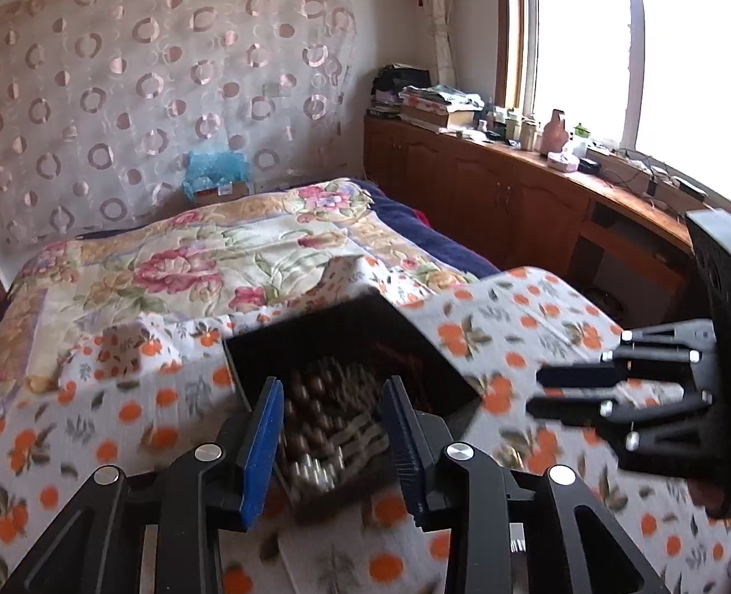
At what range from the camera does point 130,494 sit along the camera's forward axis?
2.13 inches

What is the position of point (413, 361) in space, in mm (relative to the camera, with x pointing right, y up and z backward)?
(34, -46, -243)

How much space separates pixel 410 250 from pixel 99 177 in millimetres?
1653

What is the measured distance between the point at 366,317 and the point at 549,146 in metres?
1.508

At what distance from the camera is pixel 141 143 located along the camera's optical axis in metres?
1.433

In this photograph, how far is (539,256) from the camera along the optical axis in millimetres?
1335

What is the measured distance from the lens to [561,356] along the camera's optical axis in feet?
1.011

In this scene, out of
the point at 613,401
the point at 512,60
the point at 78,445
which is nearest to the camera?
the point at 613,401

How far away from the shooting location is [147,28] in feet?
3.581

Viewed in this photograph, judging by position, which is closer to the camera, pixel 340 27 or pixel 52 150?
pixel 52 150

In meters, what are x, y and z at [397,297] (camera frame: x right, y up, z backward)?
(0.070, 0.000, -0.752)

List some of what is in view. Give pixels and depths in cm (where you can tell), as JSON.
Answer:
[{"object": "window", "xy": [634, 57]}, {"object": "black box", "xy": [335, 367], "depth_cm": 27.4}]

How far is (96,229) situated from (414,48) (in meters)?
2.287

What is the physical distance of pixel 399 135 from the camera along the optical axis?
6.078 feet

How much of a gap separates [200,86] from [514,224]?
1722mm

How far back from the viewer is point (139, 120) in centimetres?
135.8

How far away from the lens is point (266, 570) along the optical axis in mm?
149

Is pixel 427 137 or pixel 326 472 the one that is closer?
pixel 326 472
